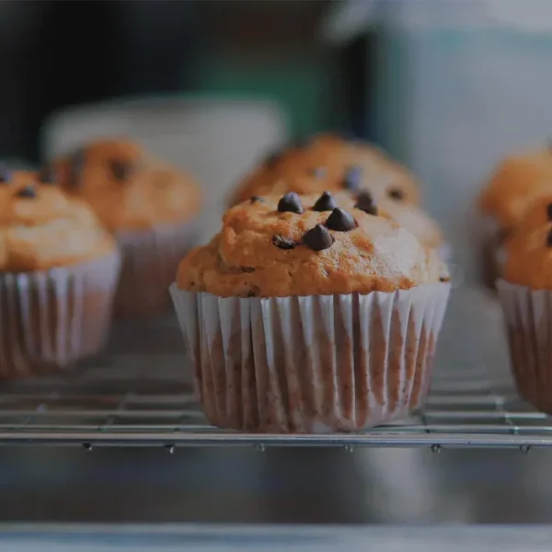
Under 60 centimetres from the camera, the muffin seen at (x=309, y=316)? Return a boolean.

True

